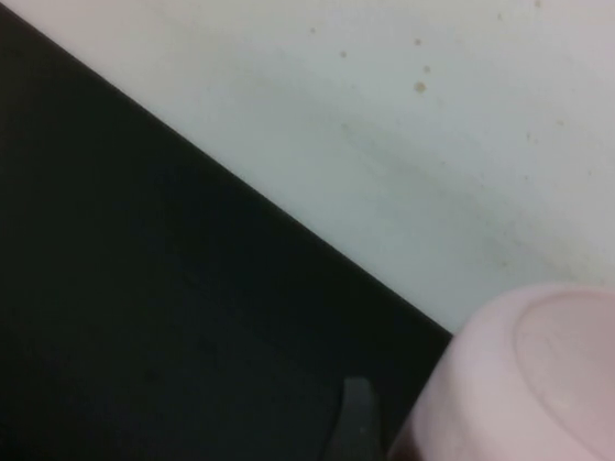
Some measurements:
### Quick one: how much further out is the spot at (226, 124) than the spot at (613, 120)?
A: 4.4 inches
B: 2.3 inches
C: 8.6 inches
A

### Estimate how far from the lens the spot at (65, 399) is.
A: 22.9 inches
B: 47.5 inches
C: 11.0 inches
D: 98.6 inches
C

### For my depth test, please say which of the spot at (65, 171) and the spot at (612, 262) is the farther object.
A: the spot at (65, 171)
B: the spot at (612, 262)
A

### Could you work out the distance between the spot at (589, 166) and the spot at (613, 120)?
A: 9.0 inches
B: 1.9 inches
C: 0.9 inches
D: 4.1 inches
C

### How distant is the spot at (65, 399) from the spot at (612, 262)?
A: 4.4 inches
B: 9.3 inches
B

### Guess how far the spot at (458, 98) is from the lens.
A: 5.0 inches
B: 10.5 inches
B

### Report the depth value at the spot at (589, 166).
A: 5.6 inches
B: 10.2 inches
B

